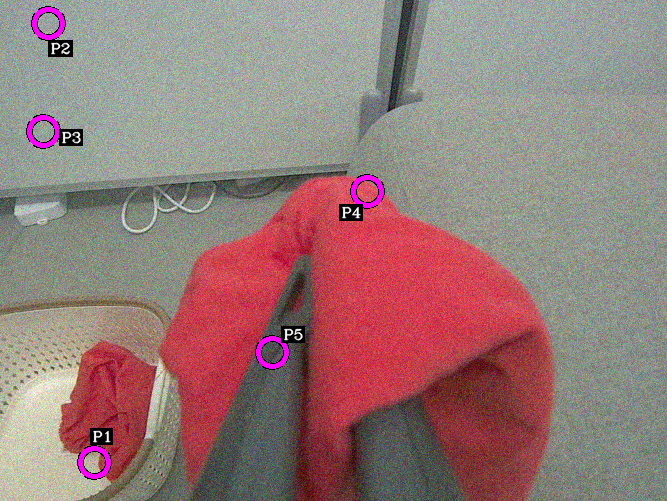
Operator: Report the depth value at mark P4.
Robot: 10.4 cm
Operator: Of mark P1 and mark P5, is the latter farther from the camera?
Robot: no
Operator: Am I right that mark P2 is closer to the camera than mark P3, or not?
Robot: yes
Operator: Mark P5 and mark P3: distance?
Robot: 80.0 cm
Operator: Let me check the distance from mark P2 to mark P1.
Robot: 62.6 cm
